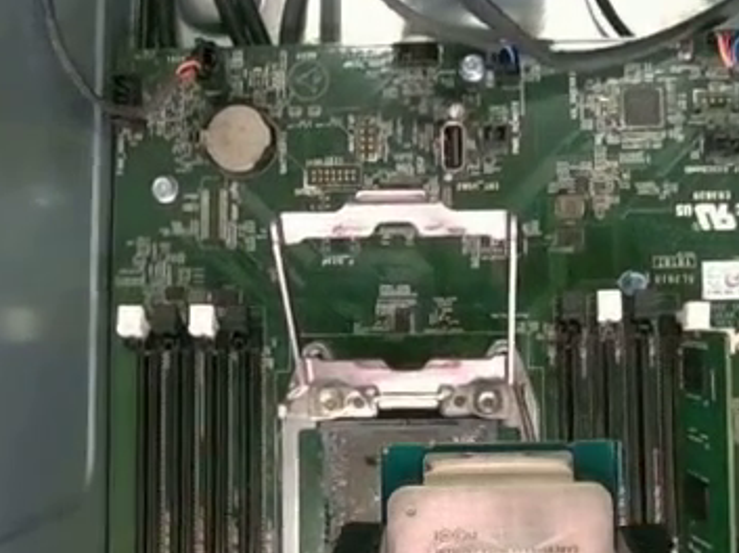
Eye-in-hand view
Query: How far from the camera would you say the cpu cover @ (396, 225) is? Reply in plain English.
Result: Close to 9.9 in.
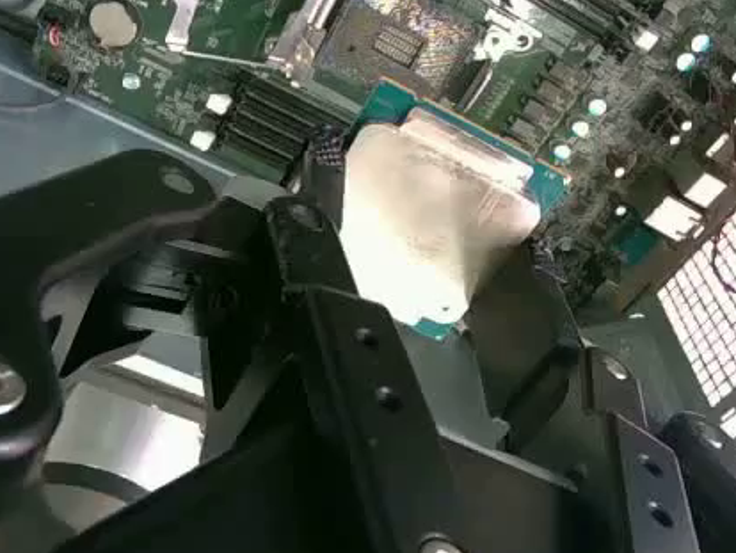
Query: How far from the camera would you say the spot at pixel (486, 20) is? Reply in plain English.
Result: Close to 11.8 in.
